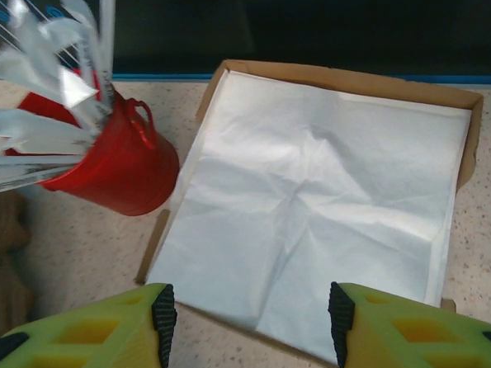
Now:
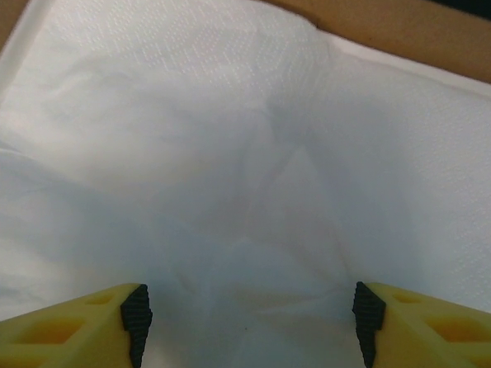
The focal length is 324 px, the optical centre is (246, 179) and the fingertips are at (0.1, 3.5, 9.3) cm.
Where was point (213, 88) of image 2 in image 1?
[287, 122]
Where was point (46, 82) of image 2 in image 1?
[221, 128]
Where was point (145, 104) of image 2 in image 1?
[260, 132]
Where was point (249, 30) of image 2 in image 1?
[300, 97]
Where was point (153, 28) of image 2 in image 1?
[260, 101]
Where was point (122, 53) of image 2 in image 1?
[249, 113]
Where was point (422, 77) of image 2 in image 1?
[380, 104]
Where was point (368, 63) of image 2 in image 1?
[355, 102]
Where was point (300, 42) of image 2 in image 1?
[323, 98]
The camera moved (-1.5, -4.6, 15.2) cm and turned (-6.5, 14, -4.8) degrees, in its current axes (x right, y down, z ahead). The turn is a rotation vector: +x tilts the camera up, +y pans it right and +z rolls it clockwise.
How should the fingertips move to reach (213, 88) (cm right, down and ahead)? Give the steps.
Same point in image 1: (287, 122)
Lens distortion: small
Without the rotation = (287, 122) rotated by (6.5, -14, 4.8) degrees = (214, 84)
Shift in y = 84 − 88 = -4 px, too small to triangulate
Depth ≈ 10.6 cm
Right of the camera = (x − centre x) × depth / focal length = (213 − 246) × 10.6 / 324 = -1.1 cm
Down from the camera = (y − centre y) × depth / focal length = (88 − 179) × 10.6 / 324 = -3.0 cm
From the fingertips = (right, down, depth) − fingertips = (-1.1, -3.0, 10.6) − (0.1, 3.5, 9.3) = (-1.2, -6.5, 1.3) cm
Between the fingers? no
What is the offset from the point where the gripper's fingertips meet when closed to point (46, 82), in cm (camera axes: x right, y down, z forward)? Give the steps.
Same point in image 1: (221, 128)
Lens distortion: small
Without the rotation = (221, 128) rotated by (6.5, -14, 4.8) degrees = (143, 80)
Shift in x = 143 − 46 = 97 px
Pixels from centre = 143 − 246 = -103 px
Depth = (focal length × move right − pixels from centre × move ahead) / shift = (324 × (-1.5) − (-103) × 15.2) / 97 = (-486 − (-1565.6)) / 97 = 1079.6 / 97 = 11.1 cm
Right of the camera = (x − centre x) × depth / focal length = (46 − 246) × 11.1 / 324 = -6.9 cm
Down from the camera = (y − centre y) × depth / focal length = (82 − 179) × 11.1 / 324 = -3.3 cm
From the fingertips = (right, down, depth) − fingertips = (-6.9, -3.3, 11.1) − (0.1, 3.5, 9.3) = (-7.0, -6.8, 1.8) cm
Between the fingers? no
